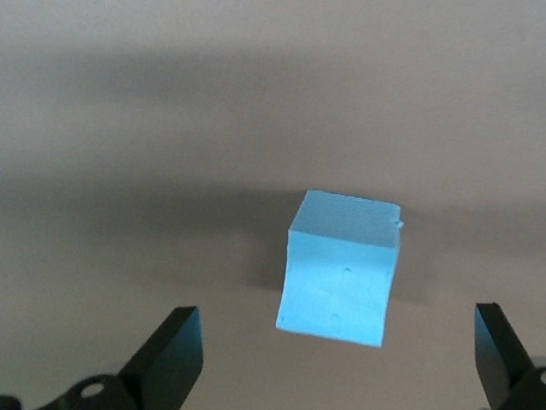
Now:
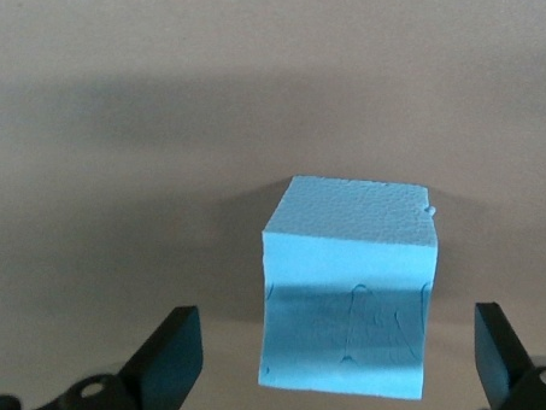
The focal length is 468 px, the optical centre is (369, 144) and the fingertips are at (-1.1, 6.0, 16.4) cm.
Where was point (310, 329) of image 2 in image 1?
[315, 290]
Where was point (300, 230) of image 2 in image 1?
[312, 231]
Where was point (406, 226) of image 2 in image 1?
[381, 233]
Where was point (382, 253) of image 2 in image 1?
[362, 250]
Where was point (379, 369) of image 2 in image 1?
[354, 324]
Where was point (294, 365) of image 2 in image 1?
[301, 317]
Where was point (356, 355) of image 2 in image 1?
[341, 313]
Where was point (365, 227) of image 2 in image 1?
[354, 232]
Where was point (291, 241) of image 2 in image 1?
[305, 237]
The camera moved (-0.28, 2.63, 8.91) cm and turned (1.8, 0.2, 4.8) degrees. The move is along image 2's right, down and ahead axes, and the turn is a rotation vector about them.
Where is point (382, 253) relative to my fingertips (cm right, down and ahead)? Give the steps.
In image 1: (362, 250)
Lens distortion: small, but the shift is too small to rely on once the turn is undone
Depth by eye ≈ 14.8 cm
Right of the camera = (x - centre x) * depth / focal length = (382 - 369) * 14.8 / 468 = 0.4 cm
Down from the camera = (y - centre y) * depth / focal length = (253 - 144) * 14.8 / 468 = 3.4 cm
Offset = (right, down, depth) - fingertips = (0.4, 3.4, 14.8) - (-1.1, 6.0, 16.4) = (1.5, -2.6, -1.6) cm
Between the fingers? no
